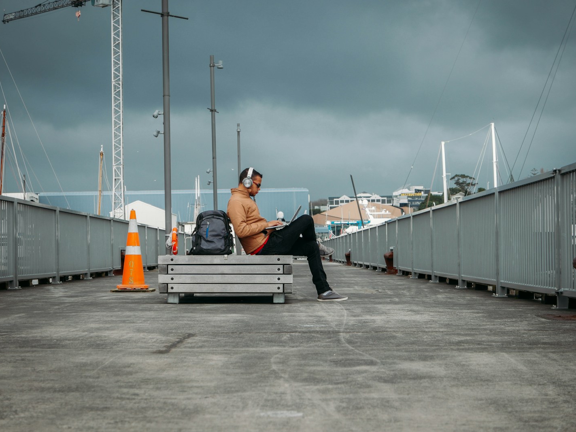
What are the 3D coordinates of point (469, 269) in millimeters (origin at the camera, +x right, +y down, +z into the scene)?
(3170, 925, 11478)

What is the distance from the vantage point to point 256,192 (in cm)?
890

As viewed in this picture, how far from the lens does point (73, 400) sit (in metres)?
3.27

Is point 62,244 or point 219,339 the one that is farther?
point 62,244

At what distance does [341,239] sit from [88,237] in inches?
941

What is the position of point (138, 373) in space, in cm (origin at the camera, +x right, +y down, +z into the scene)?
(-88, 93, 391)

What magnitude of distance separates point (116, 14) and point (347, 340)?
56092 millimetres

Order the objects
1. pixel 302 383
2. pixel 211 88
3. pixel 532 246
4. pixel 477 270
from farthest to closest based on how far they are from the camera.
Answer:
pixel 211 88 > pixel 477 270 > pixel 532 246 > pixel 302 383

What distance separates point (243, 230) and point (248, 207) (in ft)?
1.00

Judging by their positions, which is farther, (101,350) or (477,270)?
(477,270)

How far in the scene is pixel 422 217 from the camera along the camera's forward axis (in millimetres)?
15556

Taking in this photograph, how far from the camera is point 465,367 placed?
4.06 m

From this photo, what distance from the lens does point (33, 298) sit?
940 cm

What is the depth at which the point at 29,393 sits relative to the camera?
11.1 feet

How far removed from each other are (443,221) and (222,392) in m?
10.7

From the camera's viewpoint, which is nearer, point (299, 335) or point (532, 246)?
point (299, 335)

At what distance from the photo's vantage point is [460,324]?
6168 mm

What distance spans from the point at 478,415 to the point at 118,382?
1.93 metres

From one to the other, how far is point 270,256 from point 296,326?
233 cm

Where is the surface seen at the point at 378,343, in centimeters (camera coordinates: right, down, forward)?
(68, 96, 498)

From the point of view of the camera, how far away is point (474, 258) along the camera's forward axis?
36.8 feet

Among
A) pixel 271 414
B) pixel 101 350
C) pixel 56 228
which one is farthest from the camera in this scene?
pixel 56 228

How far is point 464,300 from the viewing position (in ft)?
29.9
